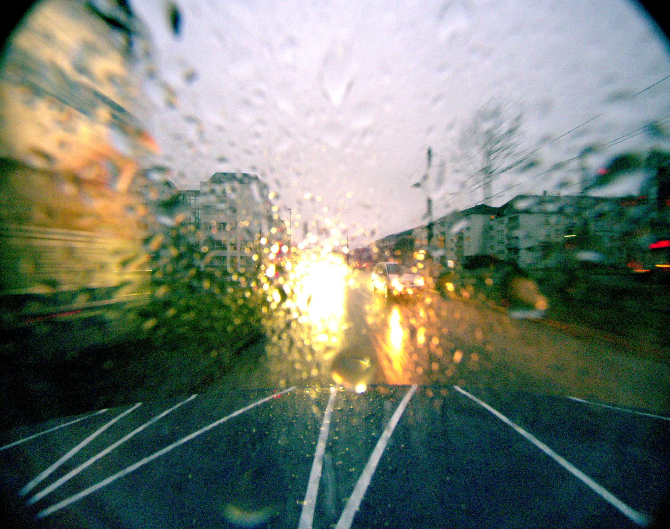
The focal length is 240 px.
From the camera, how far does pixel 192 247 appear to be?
13.8m

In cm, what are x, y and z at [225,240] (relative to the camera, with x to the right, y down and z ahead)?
(-2456, -580, 5219)

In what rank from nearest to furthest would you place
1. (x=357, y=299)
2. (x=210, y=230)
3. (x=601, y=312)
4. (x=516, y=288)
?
(x=601, y=312), (x=357, y=299), (x=516, y=288), (x=210, y=230)

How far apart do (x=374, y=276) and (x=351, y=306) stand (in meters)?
4.00

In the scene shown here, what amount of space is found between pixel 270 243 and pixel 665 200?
6227 cm

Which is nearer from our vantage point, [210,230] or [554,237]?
[210,230]

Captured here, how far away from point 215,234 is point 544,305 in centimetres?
5282

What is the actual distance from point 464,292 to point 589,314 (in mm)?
5274

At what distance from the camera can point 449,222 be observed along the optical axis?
73420 mm

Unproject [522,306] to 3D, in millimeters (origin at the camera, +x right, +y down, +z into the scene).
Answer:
(5832, 1245, 7382)

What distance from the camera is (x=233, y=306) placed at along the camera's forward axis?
8.22 meters

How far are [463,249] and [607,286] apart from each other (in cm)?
5992

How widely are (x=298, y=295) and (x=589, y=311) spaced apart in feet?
35.3

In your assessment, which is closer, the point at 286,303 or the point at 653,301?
the point at 653,301

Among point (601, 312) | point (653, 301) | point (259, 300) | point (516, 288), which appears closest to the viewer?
point (653, 301)

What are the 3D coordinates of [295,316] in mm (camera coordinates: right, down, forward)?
(-1385, 1642, 7905)

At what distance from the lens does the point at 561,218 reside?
58.8 meters

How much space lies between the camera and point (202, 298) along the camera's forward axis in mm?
10516

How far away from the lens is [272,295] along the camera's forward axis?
1152 cm

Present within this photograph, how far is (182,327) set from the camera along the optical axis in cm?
543

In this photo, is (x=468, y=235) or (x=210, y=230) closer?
(x=210, y=230)

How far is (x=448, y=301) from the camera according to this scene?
983 centimetres

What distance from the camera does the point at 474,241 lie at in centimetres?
6291
